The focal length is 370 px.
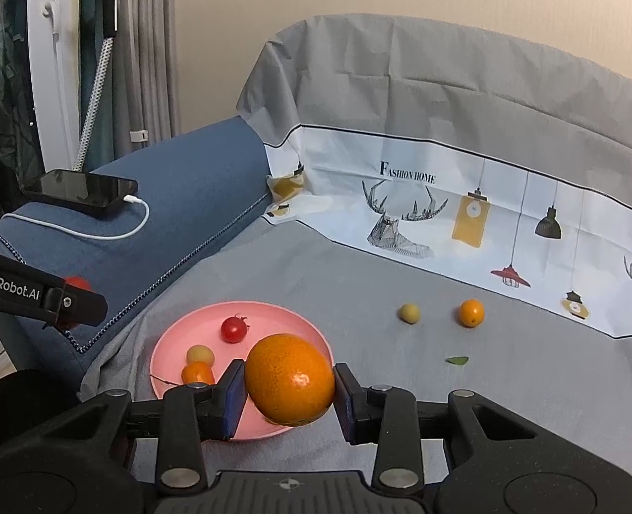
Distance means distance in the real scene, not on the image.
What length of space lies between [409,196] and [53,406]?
0.689 metres

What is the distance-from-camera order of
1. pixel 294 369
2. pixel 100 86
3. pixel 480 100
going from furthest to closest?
pixel 100 86
pixel 480 100
pixel 294 369

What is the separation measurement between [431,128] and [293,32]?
36.3 cm

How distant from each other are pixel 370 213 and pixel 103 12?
763 mm

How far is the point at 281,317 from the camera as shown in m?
0.452

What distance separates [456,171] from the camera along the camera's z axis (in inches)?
27.09

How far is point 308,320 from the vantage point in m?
0.439

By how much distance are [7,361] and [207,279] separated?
89.4 cm

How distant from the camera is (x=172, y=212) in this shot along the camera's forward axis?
1.554 feet

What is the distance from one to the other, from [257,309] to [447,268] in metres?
0.341

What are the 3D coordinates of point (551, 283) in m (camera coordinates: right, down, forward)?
(0.441, 0.041, 0.590)

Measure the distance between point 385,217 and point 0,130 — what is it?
71.74 inches

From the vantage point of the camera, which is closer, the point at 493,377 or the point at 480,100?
the point at 493,377

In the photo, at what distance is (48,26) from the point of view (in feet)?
2.382

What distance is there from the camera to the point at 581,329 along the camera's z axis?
490 mm

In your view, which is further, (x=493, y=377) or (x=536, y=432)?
(x=493, y=377)

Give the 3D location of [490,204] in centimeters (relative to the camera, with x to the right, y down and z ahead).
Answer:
(35.0, -10.8, 68.1)

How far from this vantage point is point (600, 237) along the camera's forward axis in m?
0.595

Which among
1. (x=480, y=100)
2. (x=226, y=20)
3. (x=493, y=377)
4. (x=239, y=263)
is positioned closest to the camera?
(x=493, y=377)

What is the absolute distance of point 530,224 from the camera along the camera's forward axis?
65.8 centimetres

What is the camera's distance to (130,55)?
2.381 ft

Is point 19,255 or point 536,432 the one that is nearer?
point 536,432

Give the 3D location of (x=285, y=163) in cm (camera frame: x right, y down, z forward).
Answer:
(-5.9, -18.3, 71.3)
